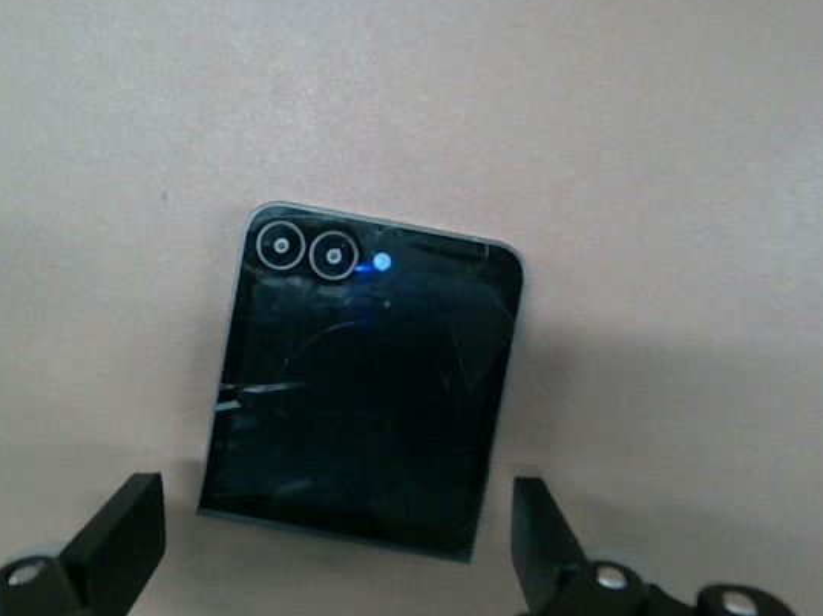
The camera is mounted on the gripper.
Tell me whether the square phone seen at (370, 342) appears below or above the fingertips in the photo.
above
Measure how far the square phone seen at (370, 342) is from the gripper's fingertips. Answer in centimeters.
4.4 cm
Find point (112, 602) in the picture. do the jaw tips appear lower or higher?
higher
